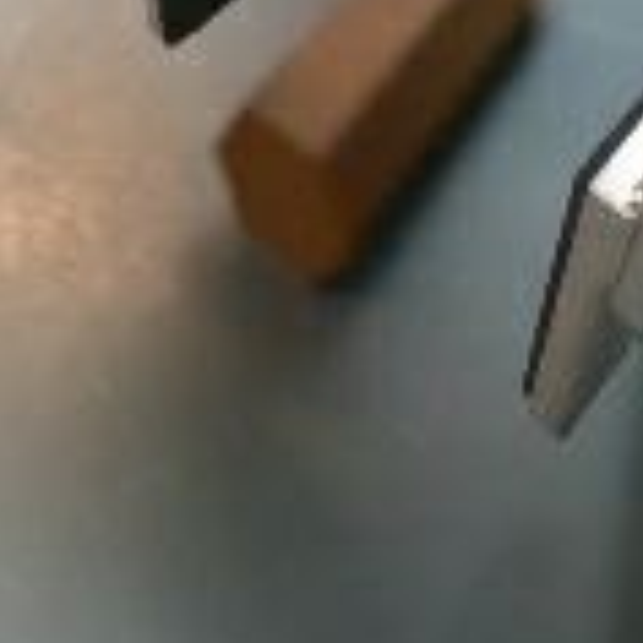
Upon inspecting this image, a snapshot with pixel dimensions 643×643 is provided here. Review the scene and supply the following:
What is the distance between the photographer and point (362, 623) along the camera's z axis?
0.464 ft

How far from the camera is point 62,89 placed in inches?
7.65

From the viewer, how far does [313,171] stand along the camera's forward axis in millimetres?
152

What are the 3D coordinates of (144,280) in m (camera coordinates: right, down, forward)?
(-0.036, -0.006, 0.171)

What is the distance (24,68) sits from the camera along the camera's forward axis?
0.197 metres

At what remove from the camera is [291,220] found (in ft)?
0.536

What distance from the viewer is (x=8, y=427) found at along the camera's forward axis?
154 mm

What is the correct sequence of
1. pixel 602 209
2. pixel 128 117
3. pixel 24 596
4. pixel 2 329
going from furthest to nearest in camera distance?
1. pixel 128 117
2. pixel 2 329
3. pixel 24 596
4. pixel 602 209

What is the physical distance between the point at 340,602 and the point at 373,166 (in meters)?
0.060

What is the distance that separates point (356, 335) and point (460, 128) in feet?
0.171

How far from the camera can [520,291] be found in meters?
0.176

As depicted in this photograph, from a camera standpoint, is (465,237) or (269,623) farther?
(465,237)

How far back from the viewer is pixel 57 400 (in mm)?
157

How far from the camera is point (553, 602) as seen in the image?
14.5 cm

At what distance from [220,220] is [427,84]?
4.8cm

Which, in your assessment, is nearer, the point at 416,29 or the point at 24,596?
the point at 24,596

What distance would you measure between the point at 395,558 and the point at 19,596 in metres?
0.063

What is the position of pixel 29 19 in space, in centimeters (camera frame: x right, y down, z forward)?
(-7.0, -5.5, 20.5)

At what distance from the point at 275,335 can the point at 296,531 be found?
0.105 ft

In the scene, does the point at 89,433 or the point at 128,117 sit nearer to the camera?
the point at 89,433

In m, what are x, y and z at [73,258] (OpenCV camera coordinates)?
(-0.050, -0.010, 0.172)

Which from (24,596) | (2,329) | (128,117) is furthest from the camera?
(128,117)

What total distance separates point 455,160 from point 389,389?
0.050m
